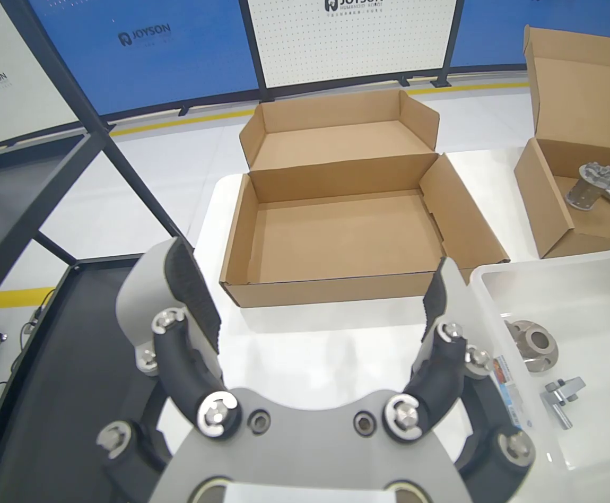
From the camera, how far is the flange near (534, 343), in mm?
273 millimeters.
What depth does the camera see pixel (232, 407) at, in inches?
2.5 inches.
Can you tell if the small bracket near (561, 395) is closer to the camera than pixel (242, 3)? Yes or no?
Yes.
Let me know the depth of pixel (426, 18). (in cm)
159.3 centimeters.
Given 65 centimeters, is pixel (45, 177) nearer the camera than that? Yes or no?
Yes.
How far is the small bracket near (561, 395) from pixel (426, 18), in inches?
89.0 inches.
